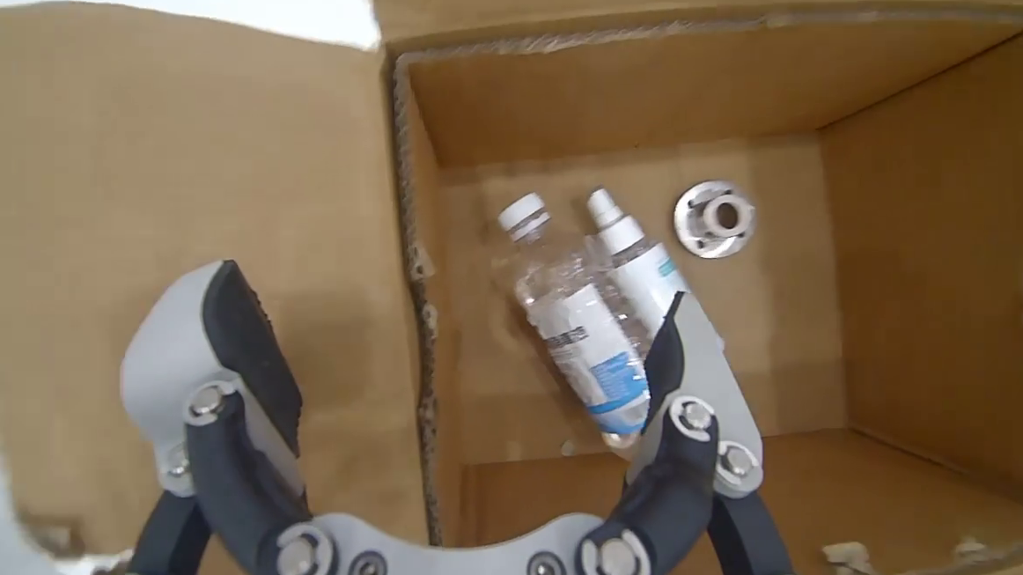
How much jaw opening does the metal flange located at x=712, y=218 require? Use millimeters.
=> approximately 55 millimeters
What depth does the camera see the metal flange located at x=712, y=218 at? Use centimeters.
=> approximately 29.5 centimeters
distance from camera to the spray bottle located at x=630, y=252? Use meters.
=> approximately 0.282 meters
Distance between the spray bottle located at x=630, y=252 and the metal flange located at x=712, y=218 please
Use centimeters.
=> approximately 7.0 centimeters
